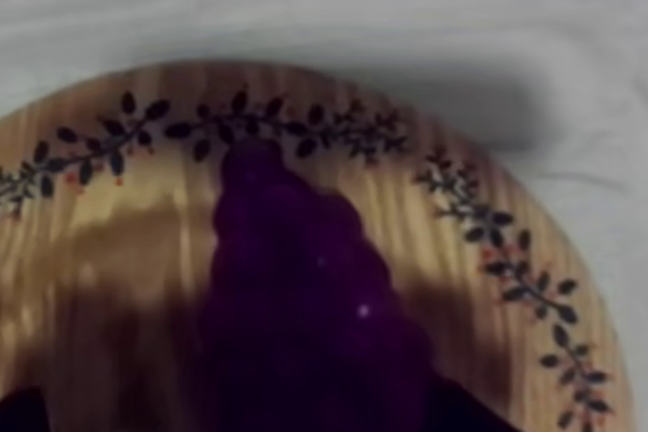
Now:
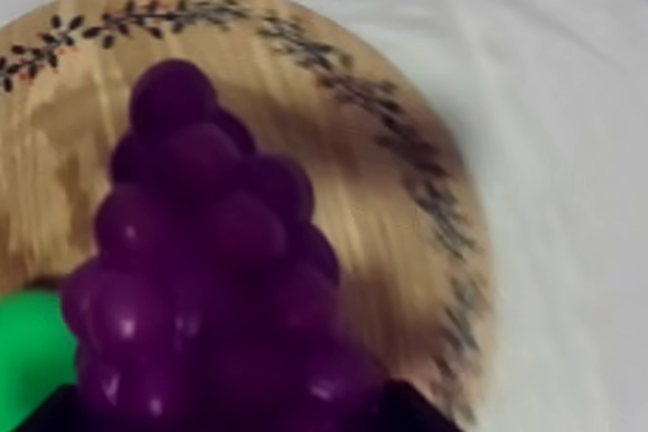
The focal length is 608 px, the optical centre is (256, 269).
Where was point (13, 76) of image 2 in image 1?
[55, 176]
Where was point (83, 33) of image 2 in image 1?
[165, 129]
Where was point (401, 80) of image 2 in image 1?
[585, 277]
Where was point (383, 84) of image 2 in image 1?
[562, 281]
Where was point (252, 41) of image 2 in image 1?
[406, 187]
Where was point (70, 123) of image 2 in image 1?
[132, 261]
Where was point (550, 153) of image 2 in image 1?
out of view
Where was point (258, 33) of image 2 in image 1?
[416, 177]
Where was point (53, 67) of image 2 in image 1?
[116, 173]
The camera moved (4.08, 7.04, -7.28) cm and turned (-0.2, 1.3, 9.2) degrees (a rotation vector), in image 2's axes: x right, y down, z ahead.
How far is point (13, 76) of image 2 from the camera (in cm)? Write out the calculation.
In image 1: (55, 176)
Lens distortion: too large to triangulate
Estimated depth ~ 25.6 cm
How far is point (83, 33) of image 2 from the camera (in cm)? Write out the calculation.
In image 1: (165, 129)
Lens distortion: too large to triangulate
Estimated depth ~ 25.8 cm
